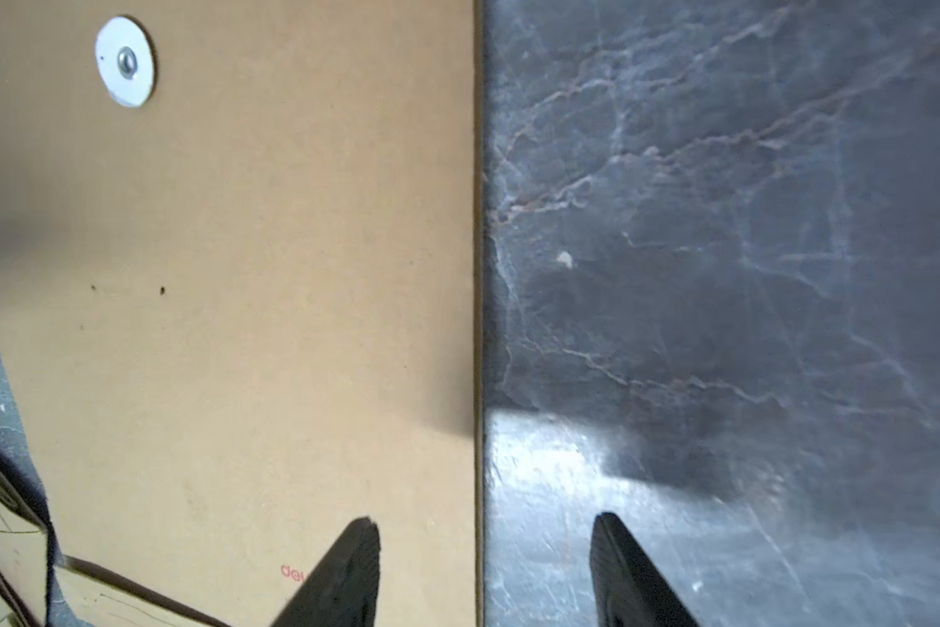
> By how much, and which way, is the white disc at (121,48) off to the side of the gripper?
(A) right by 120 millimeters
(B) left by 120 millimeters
(B) left by 120 millimeters
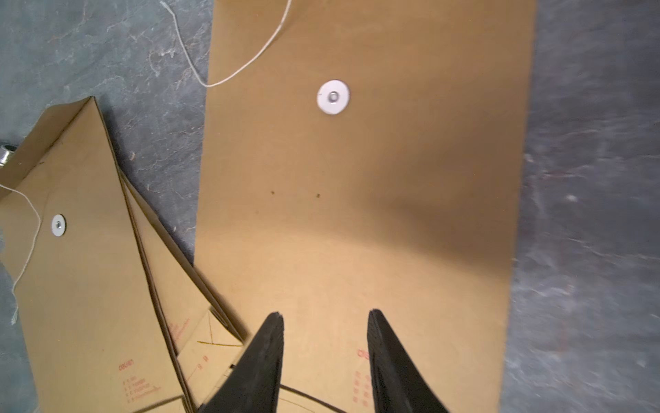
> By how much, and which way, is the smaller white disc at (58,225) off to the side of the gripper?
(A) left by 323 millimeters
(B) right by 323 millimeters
(A) left by 323 millimeters
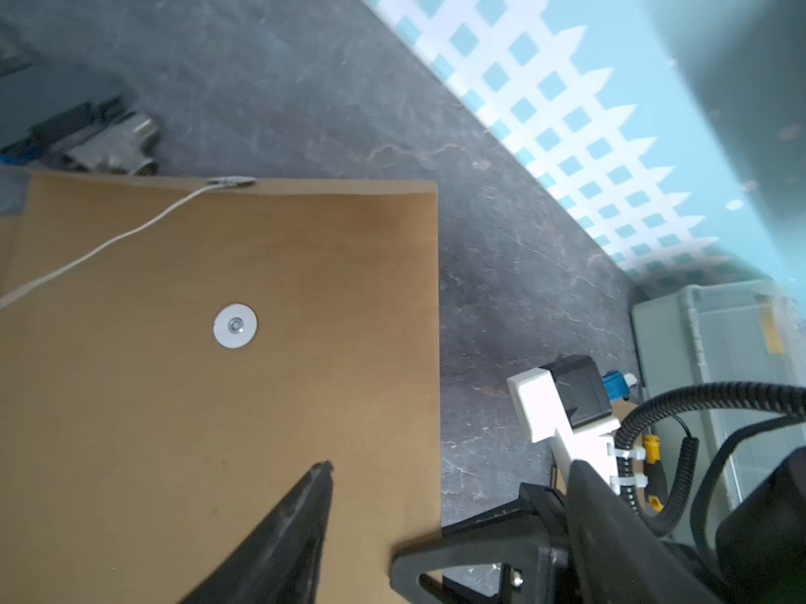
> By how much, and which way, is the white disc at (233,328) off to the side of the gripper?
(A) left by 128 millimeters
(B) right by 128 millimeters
(A) left by 128 millimeters
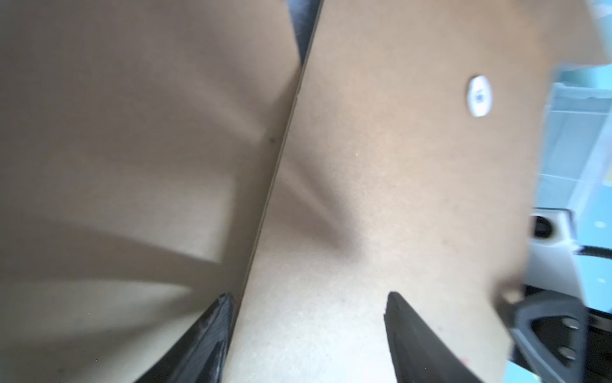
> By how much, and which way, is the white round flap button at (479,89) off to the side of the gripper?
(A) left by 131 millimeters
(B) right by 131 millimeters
(B) right by 131 millimeters
